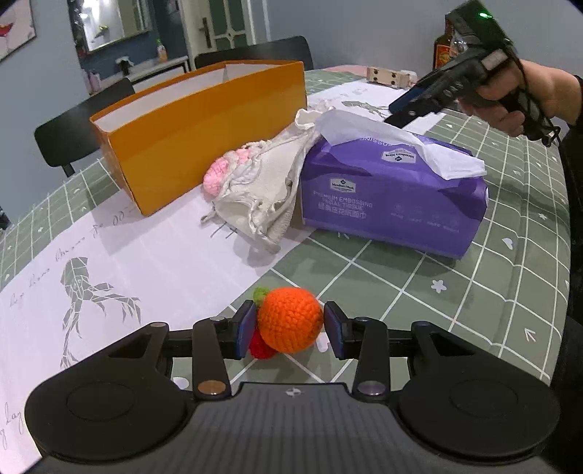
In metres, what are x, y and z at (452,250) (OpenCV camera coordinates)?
(0.131, 0.007, 0.198)

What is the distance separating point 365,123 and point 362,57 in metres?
0.946

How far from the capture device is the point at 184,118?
270mm

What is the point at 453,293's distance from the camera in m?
0.192

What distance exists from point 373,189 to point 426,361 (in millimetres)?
150

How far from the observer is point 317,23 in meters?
0.873

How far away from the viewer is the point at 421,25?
24.26 inches

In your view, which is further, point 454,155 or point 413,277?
point 413,277

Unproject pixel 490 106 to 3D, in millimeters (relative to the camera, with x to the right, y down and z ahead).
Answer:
(196, -134, 193)

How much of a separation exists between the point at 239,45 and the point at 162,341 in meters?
1.853

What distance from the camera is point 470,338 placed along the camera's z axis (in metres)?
0.162

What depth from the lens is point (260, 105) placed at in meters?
0.336

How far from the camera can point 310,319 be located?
12.3 cm

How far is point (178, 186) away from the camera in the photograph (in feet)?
1.017

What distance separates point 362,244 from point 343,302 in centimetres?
6.2

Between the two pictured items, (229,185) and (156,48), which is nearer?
(229,185)

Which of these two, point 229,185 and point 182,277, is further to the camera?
point 229,185
